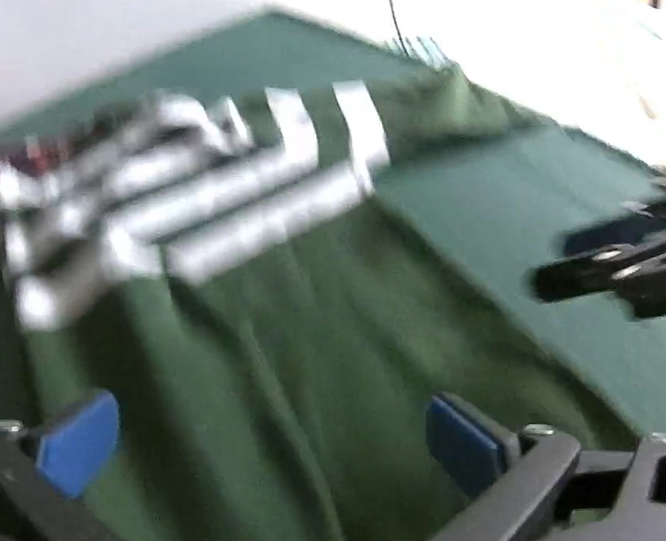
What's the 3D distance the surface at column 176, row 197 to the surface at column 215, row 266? 82 mm
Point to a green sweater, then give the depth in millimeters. column 263, row 305, 304 mm
